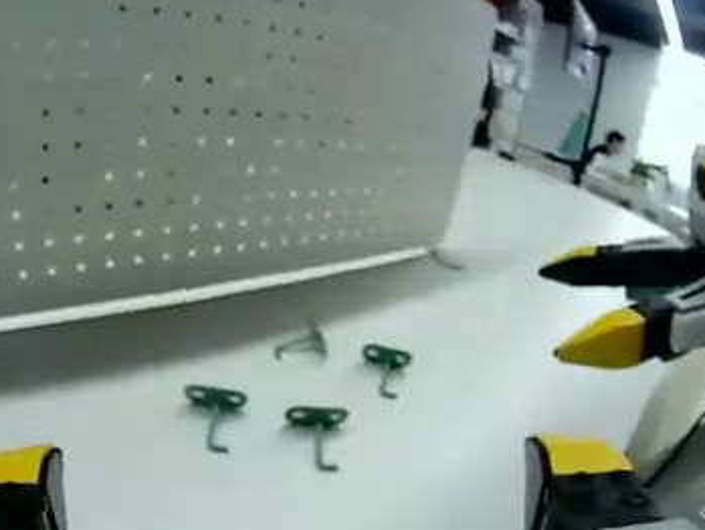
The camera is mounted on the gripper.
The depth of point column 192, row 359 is 12.6 in.
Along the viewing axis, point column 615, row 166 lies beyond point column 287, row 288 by 122.8 in.
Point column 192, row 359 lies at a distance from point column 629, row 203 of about 140.3 in.
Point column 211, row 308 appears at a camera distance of 15.3 in.
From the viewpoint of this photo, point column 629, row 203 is 115.0 in away.
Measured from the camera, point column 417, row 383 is 14.2 in away.
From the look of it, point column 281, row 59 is 13.3 in from the camera.
